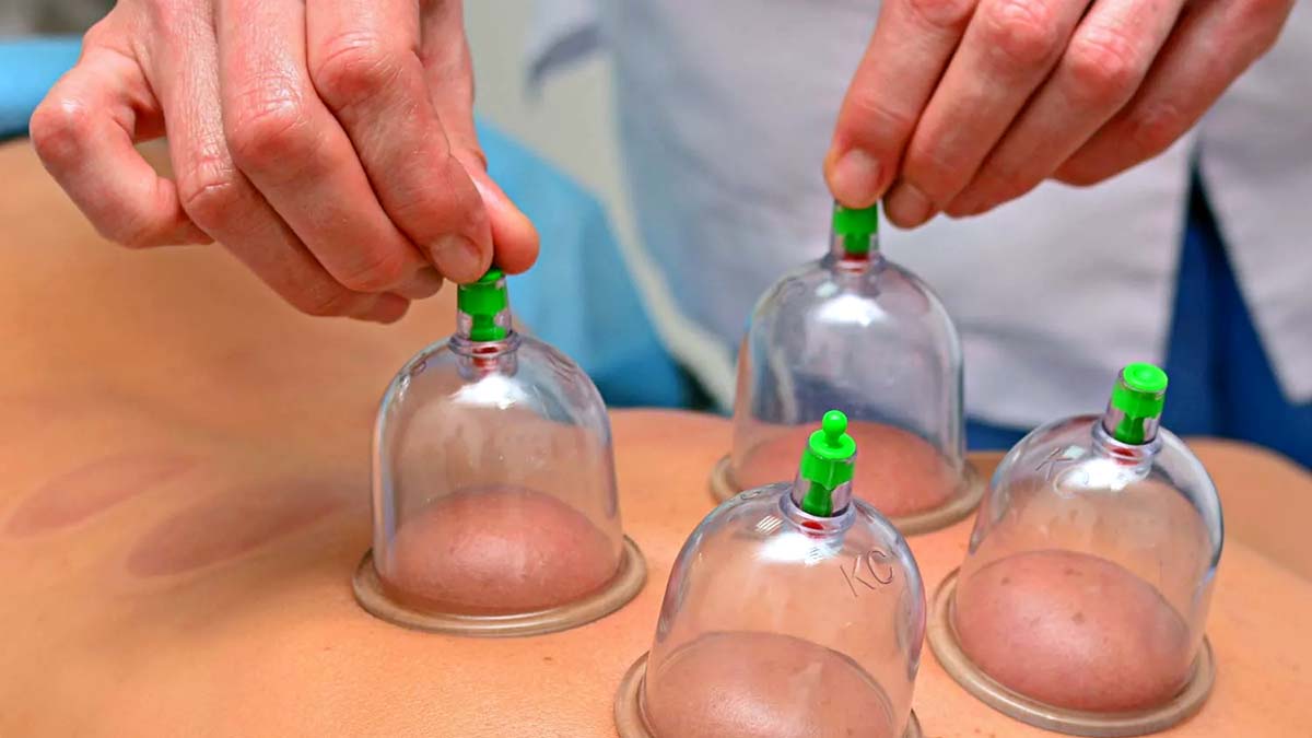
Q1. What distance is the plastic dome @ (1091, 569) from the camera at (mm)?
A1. The range from the camera to the plastic dome @ (1091, 569) is 424 millimetres.

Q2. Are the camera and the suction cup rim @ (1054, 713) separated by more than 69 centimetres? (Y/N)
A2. N

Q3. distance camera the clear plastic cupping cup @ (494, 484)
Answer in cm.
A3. From the viewpoint of this photo, the clear plastic cupping cup @ (494, 484) is 44 centimetres away.

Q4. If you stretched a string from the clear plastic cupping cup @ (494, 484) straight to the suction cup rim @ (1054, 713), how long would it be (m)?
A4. Straight-line distance, the clear plastic cupping cup @ (494, 484) to the suction cup rim @ (1054, 713): 0.13 metres.

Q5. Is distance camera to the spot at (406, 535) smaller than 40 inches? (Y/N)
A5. Y

